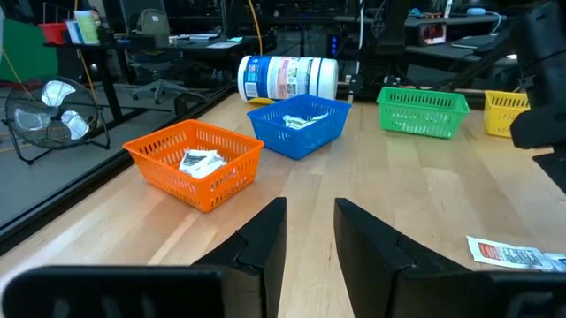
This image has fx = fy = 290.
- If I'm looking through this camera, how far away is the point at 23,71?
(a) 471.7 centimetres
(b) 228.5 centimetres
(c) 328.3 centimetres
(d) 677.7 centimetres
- (c)
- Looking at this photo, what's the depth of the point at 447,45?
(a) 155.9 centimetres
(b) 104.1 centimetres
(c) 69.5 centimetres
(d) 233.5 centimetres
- (b)
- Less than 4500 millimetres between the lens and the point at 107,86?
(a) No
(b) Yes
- (b)
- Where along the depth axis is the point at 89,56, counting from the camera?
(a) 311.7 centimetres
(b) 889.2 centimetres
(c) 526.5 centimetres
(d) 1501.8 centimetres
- (a)
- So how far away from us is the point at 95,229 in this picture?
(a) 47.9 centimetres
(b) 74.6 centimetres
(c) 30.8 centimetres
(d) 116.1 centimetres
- (c)
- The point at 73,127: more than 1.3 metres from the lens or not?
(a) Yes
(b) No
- (a)
